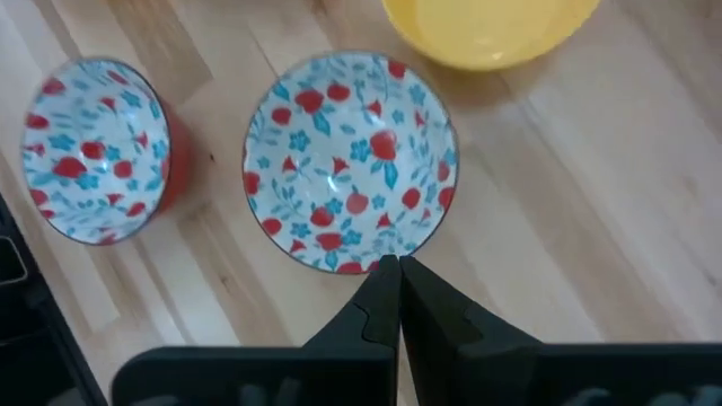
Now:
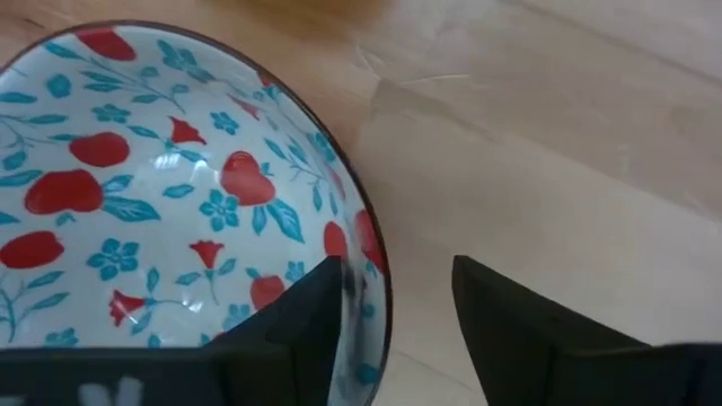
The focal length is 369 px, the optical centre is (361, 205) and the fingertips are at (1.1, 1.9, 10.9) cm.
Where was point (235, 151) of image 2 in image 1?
[389, 130]
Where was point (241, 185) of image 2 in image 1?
[379, 145]
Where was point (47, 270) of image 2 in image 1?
[277, 127]
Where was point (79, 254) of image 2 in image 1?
[290, 129]
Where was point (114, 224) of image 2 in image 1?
[310, 126]
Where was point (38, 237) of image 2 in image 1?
[286, 111]
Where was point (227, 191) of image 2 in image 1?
[370, 144]
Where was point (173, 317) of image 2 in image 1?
[304, 185]
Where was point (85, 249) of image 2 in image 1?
[293, 129]
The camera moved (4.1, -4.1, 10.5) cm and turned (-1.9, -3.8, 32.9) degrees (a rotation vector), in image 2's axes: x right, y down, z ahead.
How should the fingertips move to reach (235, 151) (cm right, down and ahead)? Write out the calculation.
Same point in image 1: (389, 130)
Lens distortion: small
Without the rotation = (389, 130) rotated by (1.9, 3.8, -32.9) degrees = (363, 107)
Parallax in x = 363 - 235 = 128 px
Pixels from centre = 363 - 361 = 2 px
Depth = (focal length * move right - pixels from centre * move ahead) / parallax = (369 * 4.1 - 2 * 10.5) / 128 = (1512.9 - 21) / 128 = 1491.9 / 128 = 11.7 cm
Right of the camera = (x - centre x) * depth / focal length = (235 - 361) * 11.7 / 369 = -4.0 cm
Down from the camera = (y - centre y) * depth / focal length = (151 - 205) * 11.7 / 369 = -1.7 cm
From the fingertips = (right, down, depth) - fingertips = (-4.0, -1.7, 11.7) - (1.1, 1.9, 10.9) = (-5.1, -3.6, 0.8) cm
Would closing now pinch that exact spot? no
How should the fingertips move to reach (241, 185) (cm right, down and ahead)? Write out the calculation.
Same point in image 1: (379, 145)
Lens distortion: small
Without the rotation = (379, 145) rotated by (1.9, 3.8, -32.9) degrees = (363, 126)
Parallax in x = 363 - 241 = 122 px
Pixels from centre = 363 - 361 = 2 px
Depth = (focal length * move right - pixels from centre * move ahead) / parallax = (369 * 4.1 - 2 * 10.5) / 122 = (1512.9 - 21) / 122 = 1491.9 / 122 = 12.2 cm
Right of the camera = (x - centre x) * depth / focal length = (241 - 361) * 12.2 / 369 = -4.0 cm
Down from the camera = (y - centre y) * depth / focal length = (185 - 205) * 12.2 / 369 = -0.7 cm
From the fingertips = (right, down, depth) - fingertips = (-4.0, -0.7, 12.2) - (1.1, 1.9, 10.9) = (-5.1, -2.6, 1.3) cm
Would closing now pinch that exact spot? no
